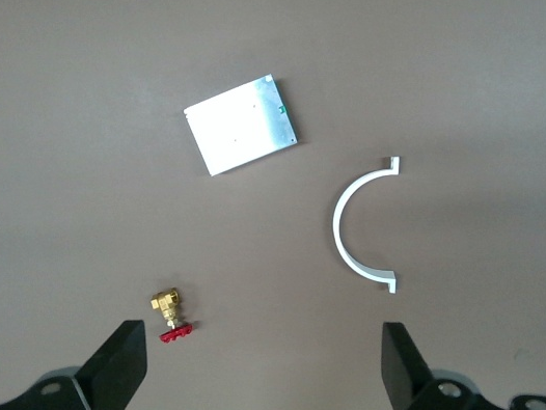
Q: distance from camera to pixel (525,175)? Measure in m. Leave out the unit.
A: 0.559
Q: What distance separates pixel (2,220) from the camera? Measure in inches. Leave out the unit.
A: 25.7
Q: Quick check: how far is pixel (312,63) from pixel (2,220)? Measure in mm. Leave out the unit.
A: 544
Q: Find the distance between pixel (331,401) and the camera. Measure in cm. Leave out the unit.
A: 65.7
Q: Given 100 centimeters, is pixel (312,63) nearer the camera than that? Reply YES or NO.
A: YES.
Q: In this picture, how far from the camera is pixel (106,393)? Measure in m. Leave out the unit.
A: 0.125
